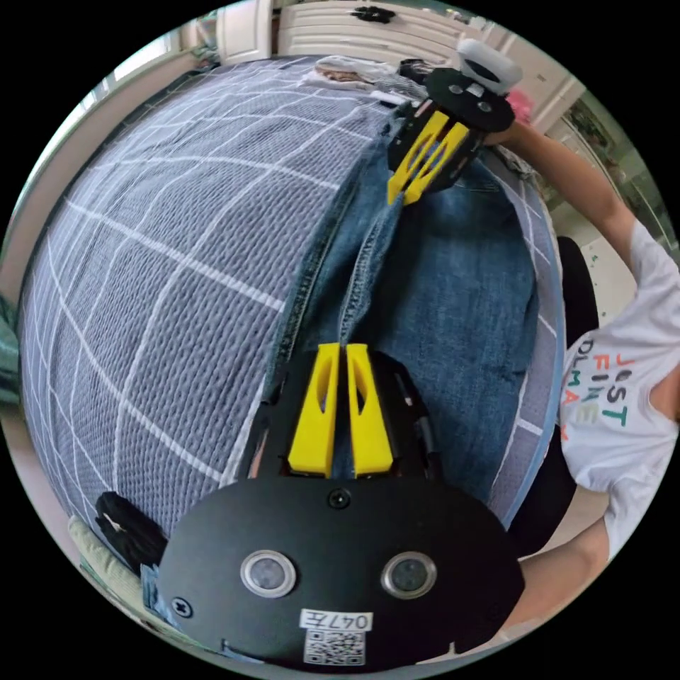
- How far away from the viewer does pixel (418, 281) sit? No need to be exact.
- 21 cm
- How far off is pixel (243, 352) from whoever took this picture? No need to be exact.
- 18 cm
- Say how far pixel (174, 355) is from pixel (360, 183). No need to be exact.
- 32 cm
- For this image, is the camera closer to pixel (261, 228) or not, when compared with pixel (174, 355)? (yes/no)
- No
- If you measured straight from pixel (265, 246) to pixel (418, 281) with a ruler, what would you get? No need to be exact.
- 18 cm
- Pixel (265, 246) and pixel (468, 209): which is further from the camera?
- Pixel (468, 209)
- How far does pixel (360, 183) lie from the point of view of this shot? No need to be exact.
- 22 cm
